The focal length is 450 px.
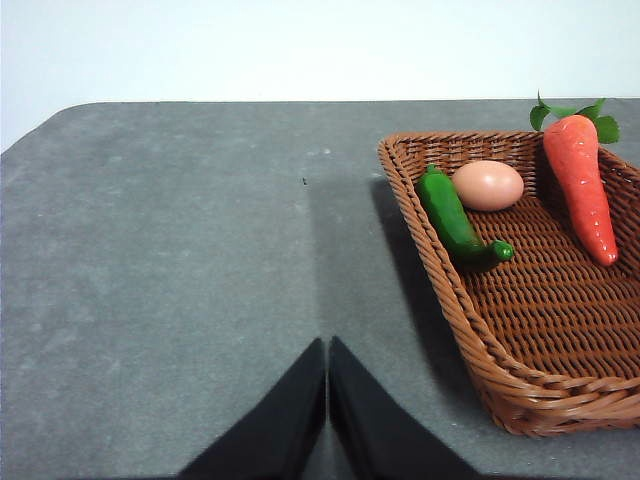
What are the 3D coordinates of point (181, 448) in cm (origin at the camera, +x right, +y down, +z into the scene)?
(-7.2, 10.3, 22.6)

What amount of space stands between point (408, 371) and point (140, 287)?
0.647 ft

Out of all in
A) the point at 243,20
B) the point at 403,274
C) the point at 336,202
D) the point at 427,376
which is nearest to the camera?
the point at 427,376

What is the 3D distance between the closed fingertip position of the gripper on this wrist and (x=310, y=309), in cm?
18.9

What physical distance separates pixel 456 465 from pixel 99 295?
310 millimetres

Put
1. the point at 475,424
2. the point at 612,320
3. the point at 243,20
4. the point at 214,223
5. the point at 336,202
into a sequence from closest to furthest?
the point at 475,424 < the point at 612,320 < the point at 214,223 < the point at 336,202 < the point at 243,20

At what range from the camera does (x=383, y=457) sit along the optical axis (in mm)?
70

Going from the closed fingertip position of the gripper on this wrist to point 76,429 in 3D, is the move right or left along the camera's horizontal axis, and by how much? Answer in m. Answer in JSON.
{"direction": "left", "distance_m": 0.130}

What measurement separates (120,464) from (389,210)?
0.293 m

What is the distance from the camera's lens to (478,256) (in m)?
0.288

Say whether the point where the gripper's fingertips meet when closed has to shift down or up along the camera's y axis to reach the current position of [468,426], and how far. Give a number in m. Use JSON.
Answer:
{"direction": "down", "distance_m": 0.067}

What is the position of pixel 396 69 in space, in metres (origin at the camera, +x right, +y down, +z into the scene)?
(0.107, -0.267, 0.709)

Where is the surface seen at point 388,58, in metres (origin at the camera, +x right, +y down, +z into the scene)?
(0.093, -0.279, 0.699)

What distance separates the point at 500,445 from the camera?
0.229 meters

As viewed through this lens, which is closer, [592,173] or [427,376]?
[427,376]

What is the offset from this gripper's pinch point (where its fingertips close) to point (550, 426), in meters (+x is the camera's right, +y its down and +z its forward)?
(0.099, 0.054, 0.082)

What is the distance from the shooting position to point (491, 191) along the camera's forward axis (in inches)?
14.94

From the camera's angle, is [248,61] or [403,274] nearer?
[403,274]

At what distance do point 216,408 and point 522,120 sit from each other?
0.583m

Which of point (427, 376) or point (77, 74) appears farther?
point (77, 74)

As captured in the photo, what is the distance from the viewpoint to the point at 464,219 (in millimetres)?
342

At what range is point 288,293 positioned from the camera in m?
0.325

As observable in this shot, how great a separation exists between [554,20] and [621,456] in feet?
2.214

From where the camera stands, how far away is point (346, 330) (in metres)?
0.295

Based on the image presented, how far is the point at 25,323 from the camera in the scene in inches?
11.69

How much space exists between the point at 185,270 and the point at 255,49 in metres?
0.448

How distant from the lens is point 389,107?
0.695 metres
